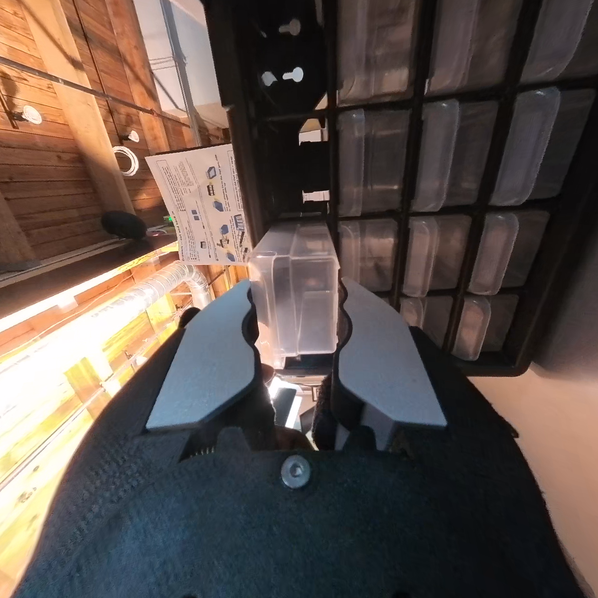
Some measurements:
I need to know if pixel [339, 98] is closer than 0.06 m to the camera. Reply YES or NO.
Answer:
NO.
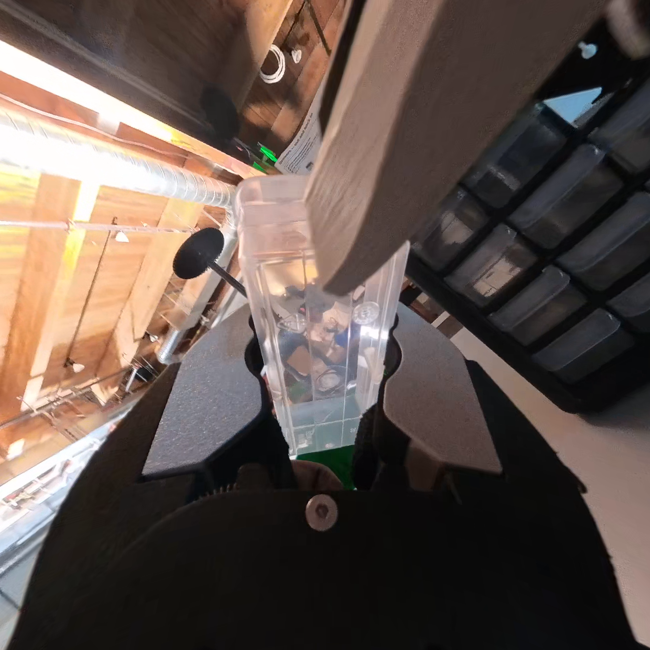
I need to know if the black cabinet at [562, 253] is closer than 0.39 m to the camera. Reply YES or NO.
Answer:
YES.
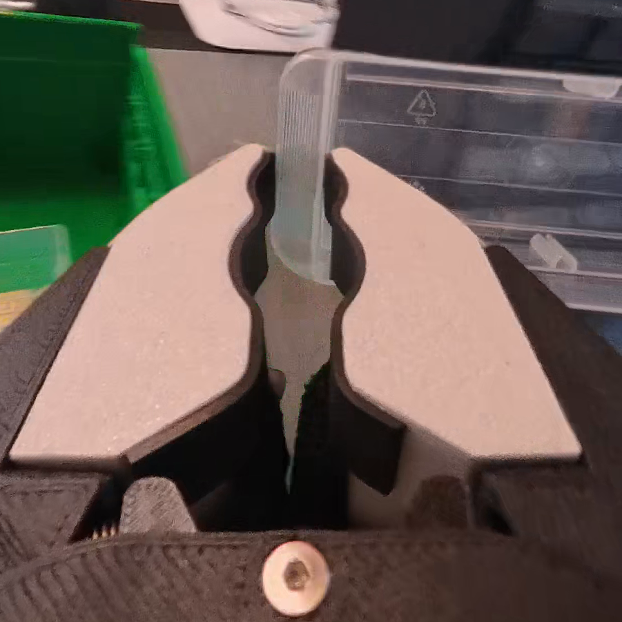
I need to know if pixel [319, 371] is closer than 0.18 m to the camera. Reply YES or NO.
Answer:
NO.
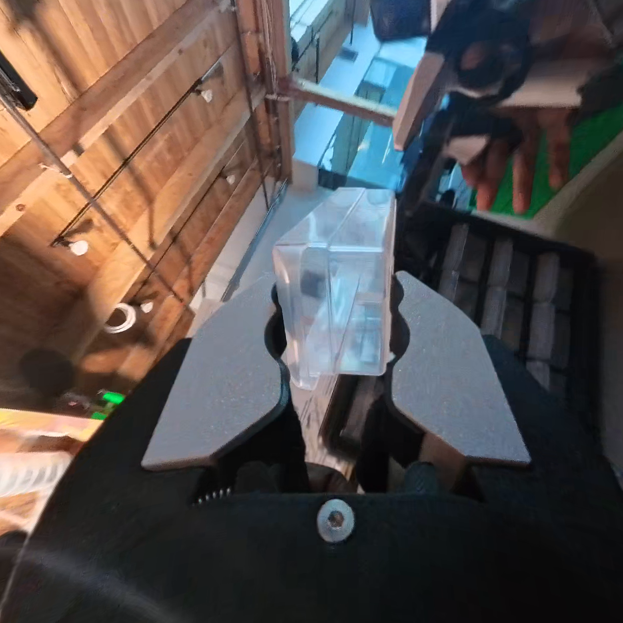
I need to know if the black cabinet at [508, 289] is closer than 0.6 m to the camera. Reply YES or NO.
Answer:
YES.
